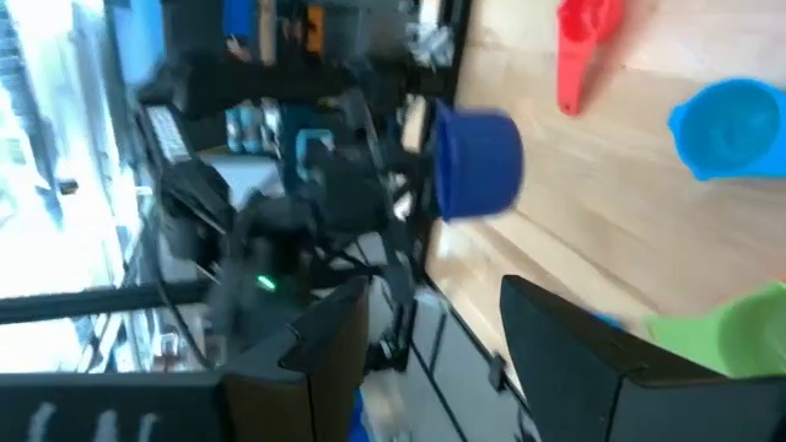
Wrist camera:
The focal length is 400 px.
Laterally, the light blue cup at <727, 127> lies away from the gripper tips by 9.2 inches to the right.
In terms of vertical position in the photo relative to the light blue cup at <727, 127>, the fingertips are further down.
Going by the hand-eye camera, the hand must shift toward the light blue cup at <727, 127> up.
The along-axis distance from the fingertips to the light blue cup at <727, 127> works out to 7.9 inches.
